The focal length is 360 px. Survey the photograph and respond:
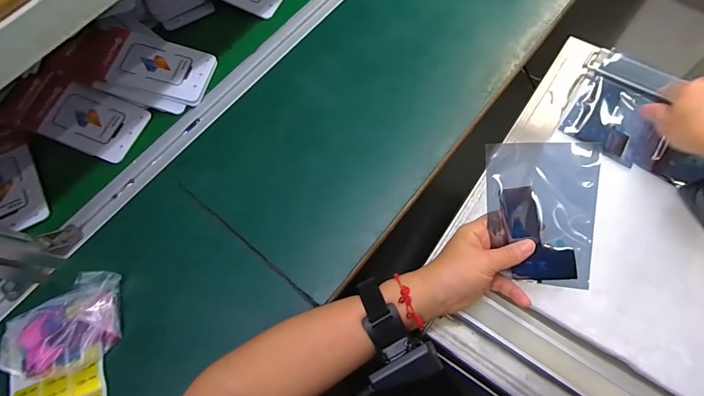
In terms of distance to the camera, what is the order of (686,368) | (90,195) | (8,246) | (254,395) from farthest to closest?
(90,195) > (8,246) > (686,368) > (254,395)

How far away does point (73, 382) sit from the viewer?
0.395 m

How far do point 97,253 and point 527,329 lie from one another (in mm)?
518

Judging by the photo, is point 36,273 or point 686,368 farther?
point 36,273

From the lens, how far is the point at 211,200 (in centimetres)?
46.4

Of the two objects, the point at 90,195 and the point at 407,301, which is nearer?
the point at 407,301

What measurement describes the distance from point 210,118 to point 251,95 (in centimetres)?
6.7

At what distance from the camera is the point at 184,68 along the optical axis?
526mm

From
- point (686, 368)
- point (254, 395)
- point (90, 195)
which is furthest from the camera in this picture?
point (90, 195)

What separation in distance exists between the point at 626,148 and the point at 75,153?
28.56 inches

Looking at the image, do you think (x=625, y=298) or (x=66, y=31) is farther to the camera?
(x=625, y=298)

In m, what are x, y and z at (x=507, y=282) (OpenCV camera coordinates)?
(0.161, 0.087, 0.364)

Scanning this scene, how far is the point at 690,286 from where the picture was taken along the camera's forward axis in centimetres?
37.8

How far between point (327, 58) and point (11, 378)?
0.528 metres

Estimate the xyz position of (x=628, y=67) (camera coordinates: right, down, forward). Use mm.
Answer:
(385, -181, 484)

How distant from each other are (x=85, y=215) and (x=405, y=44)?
1.619 feet

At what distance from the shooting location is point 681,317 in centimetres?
36.9

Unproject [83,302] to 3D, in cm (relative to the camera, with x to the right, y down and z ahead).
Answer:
(-30.1, 11.8, 41.1)

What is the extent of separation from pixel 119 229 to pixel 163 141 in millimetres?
131

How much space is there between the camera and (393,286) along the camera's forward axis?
35.7 centimetres

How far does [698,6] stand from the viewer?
4.411ft

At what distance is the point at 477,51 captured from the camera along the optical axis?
52.2 centimetres

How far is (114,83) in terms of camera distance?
0.510 metres
